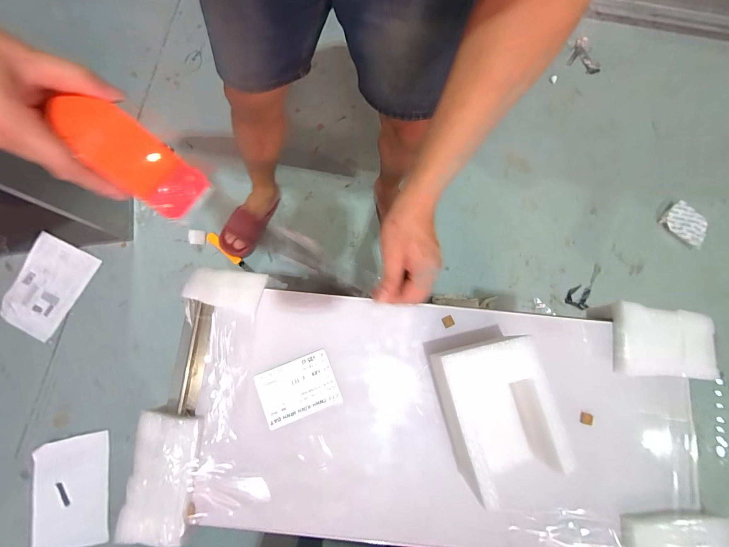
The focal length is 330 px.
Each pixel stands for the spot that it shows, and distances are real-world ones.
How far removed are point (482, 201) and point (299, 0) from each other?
2.650 ft

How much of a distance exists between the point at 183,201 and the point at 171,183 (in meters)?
0.021

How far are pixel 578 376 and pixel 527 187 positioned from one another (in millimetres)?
827

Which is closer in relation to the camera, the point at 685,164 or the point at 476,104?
the point at 476,104

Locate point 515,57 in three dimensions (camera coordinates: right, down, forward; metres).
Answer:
(0.139, -0.199, 0.299)

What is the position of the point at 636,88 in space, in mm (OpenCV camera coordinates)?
(962, -655, 1153)

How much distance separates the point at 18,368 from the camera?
97.7cm

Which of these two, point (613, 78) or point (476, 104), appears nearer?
point (476, 104)

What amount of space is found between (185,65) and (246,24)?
3.002 feet

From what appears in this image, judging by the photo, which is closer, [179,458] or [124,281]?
[179,458]

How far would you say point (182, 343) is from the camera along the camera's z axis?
46.8cm

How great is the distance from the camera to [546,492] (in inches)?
16.10

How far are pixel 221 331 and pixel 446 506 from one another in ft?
1.232

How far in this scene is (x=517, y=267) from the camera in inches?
41.47

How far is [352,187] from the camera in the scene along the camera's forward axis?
1.128 meters

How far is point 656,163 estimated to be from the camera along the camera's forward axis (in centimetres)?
112.0

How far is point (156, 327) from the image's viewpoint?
1.037m

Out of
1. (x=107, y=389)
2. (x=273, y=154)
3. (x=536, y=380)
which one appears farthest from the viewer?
(x=107, y=389)

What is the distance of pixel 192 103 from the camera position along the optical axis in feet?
3.861

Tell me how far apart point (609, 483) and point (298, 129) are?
3.952 feet

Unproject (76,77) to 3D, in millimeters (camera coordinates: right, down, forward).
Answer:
(-258, -176, 292)

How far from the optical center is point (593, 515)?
402mm

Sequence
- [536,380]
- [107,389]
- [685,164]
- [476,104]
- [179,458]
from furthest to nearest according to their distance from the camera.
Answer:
[685,164] → [107,389] → [179,458] → [536,380] → [476,104]
